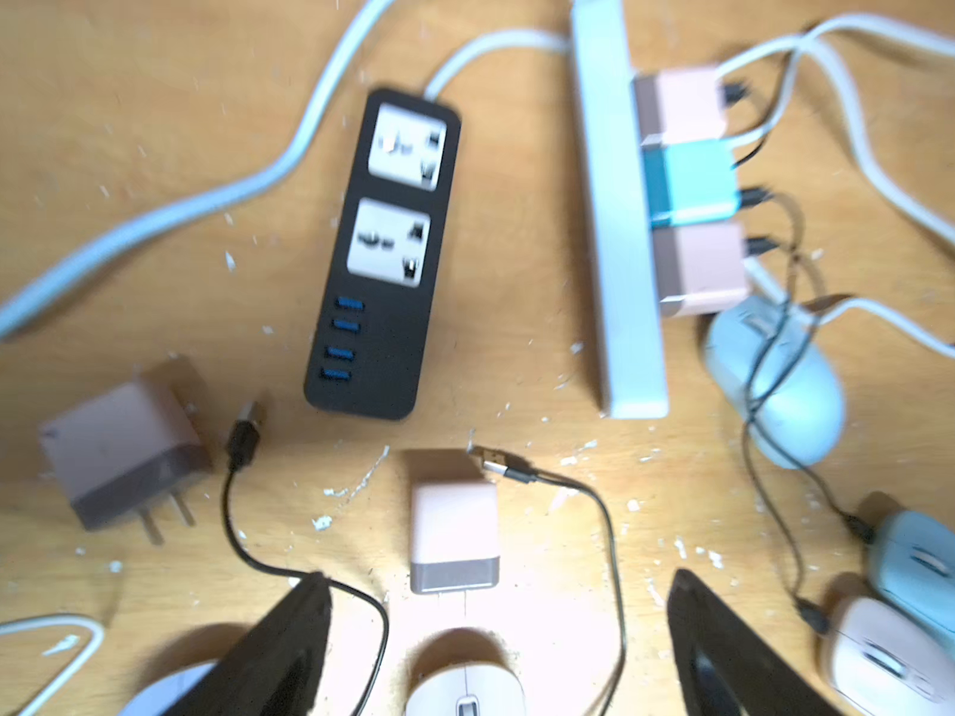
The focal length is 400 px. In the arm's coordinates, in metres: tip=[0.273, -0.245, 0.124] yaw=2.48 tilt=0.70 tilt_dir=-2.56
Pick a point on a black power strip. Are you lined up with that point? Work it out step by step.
Black power strip: at (363, 374)
Going straight down, the gripper lands at: (437, 518)
Offset right in the picture ≈ -0.035 m
Offset up in the picture ≈ 0.059 m
Picture right, in the arm's axes = (cos(yaw), sin(yaw)) = (cos(2.48), sin(2.48)) = (-0.789, 0.614)
Picture up, in the arm's axes = (-sin(yaw), cos(yaw)) = (-0.614, -0.789)
Move = offset right × picture right + offset up × picture up = -0.035 × (-0.789, 0.614) + 0.059 × (-0.614, -0.789) = (-0.009, -0.068) m
New position = tip + move = (0.273, -0.245) + (-0.009, -0.068) = (0.264, -0.313) m
Length of the move = √((-0.009)² + (-0.068)²) = 0.069 m
Lined up (within 0.02 m)? 0.069 ≥ 0.02, so no
